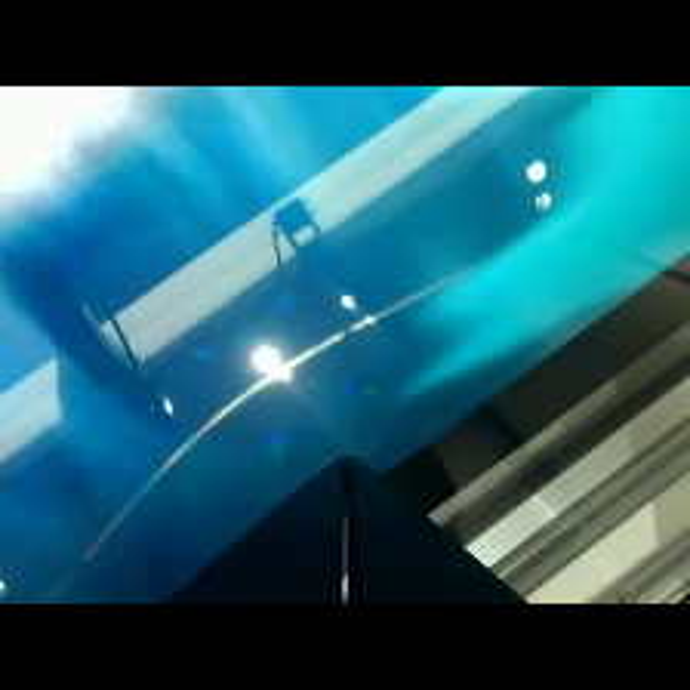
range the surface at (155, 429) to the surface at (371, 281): 4 inches.
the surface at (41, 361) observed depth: 10 inches.
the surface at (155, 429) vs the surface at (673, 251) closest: The surface at (155, 429).
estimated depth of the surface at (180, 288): 10 inches.
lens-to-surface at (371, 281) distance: 11 inches.
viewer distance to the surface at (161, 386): 11 inches.
